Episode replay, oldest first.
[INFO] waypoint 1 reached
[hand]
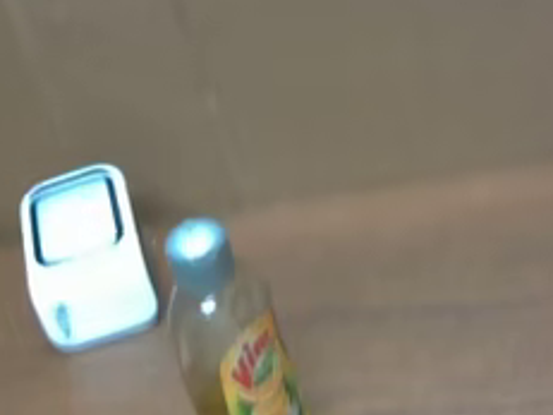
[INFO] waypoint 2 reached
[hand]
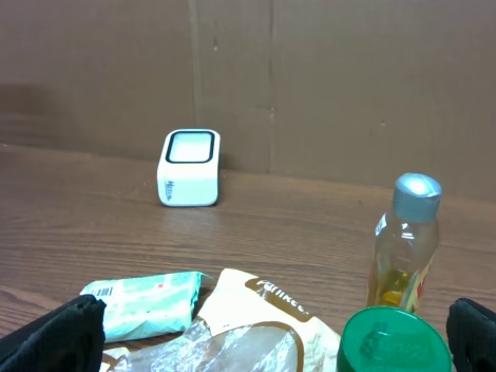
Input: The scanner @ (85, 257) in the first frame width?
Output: Best guess: 9.0 cm.
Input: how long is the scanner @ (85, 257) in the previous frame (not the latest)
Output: My estimate is 14.2 cm.
